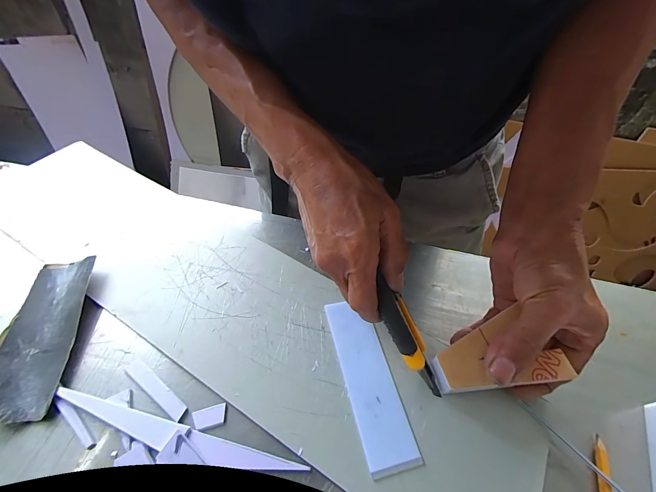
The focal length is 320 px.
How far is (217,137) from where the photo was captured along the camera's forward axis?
3.425 feet

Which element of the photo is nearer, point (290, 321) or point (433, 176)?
point (290, 321)

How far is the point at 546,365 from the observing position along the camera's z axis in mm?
222

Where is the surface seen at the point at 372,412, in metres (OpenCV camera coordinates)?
(0.034, 0.128, 0.248)

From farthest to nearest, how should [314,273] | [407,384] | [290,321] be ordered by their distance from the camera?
1. [314,273]
2. [290,321]
3. [407,384]

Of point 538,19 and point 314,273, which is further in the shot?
point 314,273

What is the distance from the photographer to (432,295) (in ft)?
1.068

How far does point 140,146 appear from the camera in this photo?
1.114 m

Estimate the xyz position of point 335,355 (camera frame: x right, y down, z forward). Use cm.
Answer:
(0.7, 9.4, 27.7)

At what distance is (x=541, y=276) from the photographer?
225 mm

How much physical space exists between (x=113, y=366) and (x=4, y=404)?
0.067 metres

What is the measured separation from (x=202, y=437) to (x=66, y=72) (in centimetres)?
134.7

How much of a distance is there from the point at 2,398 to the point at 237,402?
0.167 metres

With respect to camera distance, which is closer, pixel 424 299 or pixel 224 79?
pixel 224 79

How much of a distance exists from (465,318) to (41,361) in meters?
0.365

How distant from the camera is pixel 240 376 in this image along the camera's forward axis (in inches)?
10.25

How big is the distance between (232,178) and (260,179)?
2.205ft

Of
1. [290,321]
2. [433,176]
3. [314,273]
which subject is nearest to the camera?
[290,321]

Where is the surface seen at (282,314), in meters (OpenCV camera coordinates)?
(-0.042, 0.063, 0.297)

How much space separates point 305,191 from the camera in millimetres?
249

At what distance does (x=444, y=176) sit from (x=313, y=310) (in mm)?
252

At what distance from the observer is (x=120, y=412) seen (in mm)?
239

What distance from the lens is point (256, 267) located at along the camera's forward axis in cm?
32.8
